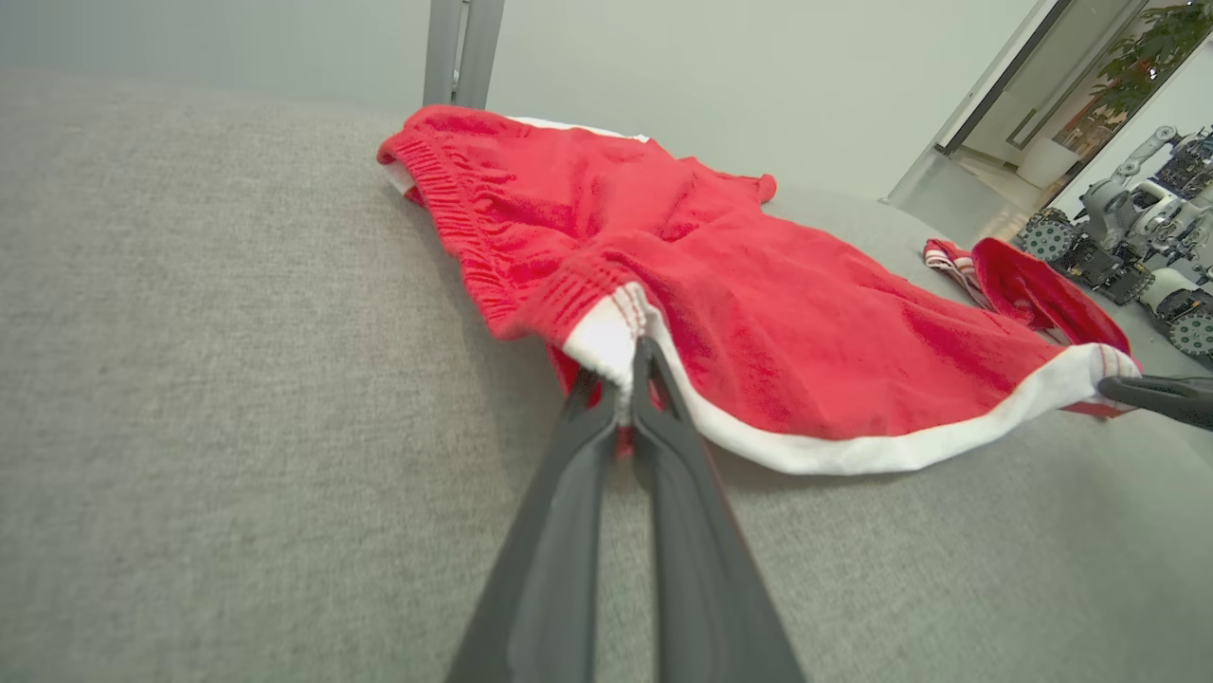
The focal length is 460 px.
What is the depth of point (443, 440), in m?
0.133
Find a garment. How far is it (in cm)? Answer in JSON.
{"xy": [848, 376], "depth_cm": 19.4}
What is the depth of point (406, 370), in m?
0.146
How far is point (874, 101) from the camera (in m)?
0.841
